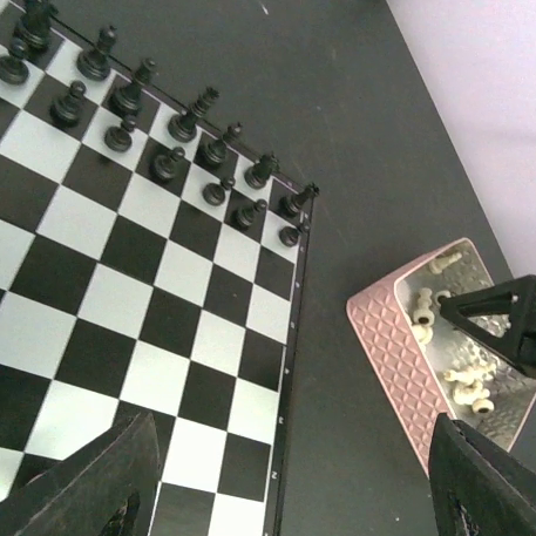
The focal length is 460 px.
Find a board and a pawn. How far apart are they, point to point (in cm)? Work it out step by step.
Board: pixel (88, 298), depth ≈ 22.7 cm
Pawn: pixel (11, 67), depth ≈ 23.4 cm
Gap across the image ≈ 12.6 cm
Depth gap = 23.4 - 22.7 = 0.7 cm
Distance = sqrt(gap across the image^2 + depth gap^2) = sqrt(12.6^2 + 0.7^2) = 12.6 cm
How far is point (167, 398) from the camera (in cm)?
23.6
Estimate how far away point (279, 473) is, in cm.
26.7
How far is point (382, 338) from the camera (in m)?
0.362
